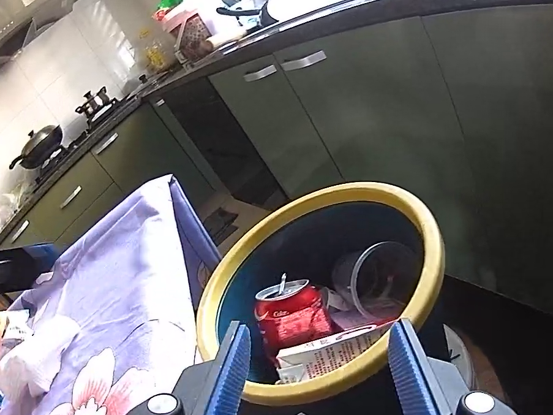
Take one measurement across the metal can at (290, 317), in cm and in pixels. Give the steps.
Physical size ≈ 6.4 cm
Opposite edges: (260, 330), (323, 303)
Size in the image = √((323 - 260)² + (330 - 303)²) = 69 px
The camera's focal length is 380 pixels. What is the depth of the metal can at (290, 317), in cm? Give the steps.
Distance from the camera = focal length × physical size / size in the image = 380 × 6.4 / 69 = 35.2 cm
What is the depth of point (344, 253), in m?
0.401
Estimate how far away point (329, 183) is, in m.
1.041
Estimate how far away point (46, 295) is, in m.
0.491
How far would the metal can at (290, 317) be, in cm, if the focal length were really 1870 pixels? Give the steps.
Distance from the camera = focal length × physical size / size in the image = 1870 × 6.4 / 69 = 173.4 cm
